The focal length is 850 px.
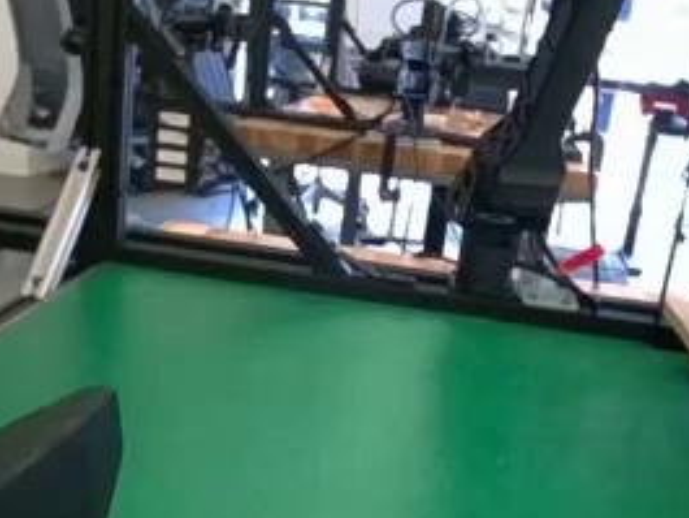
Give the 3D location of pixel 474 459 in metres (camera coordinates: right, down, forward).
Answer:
(0.084, 0.129, 0.538)

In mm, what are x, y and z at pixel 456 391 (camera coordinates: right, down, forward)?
(86, 102, 645)

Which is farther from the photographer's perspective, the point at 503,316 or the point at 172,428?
the point at 503,316

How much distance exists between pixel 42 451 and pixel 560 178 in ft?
2.270

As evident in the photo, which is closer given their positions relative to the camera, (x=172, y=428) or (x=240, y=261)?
(x=172, y=428)

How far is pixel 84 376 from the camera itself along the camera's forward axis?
60.0 cm

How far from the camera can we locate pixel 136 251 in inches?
33.92

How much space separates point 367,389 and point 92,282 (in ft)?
1.034

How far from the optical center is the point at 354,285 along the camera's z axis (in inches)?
33.15

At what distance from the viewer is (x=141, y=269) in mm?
851

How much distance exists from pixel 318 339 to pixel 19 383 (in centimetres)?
24.6

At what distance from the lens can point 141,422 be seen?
54.1 centimetres

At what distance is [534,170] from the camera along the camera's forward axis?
0.728 meters

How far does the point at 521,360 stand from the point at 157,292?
0.336m

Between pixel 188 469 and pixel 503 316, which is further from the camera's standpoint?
pixel 503 316

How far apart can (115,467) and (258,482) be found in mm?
391

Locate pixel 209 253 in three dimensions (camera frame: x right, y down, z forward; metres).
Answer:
(-0.139, -0.005, 0.876)

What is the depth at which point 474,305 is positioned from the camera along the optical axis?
81.6 centimetres

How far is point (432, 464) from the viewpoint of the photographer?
52.5 centimetres

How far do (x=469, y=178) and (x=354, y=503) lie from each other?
1.301ft

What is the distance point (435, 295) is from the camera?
2.693 ft
